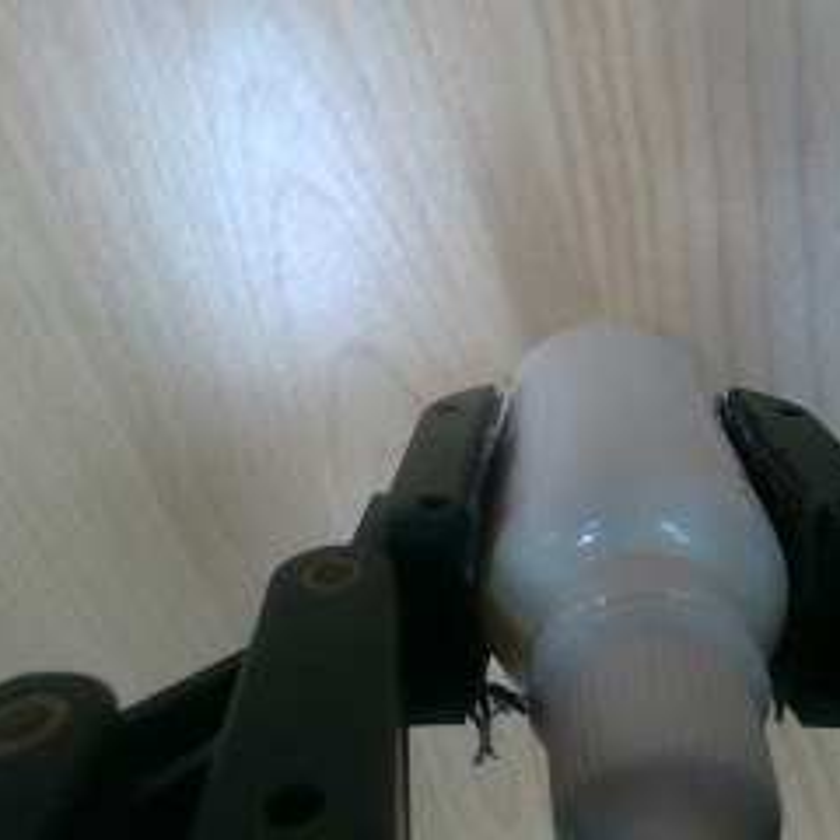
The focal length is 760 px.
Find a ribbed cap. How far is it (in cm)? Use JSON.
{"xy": [652, 673], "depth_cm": 6.2}
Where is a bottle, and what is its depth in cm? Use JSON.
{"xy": [631, 561], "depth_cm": 7.1}
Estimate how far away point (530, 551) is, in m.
0.074
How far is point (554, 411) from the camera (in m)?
0.089
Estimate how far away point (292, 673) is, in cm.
6.0
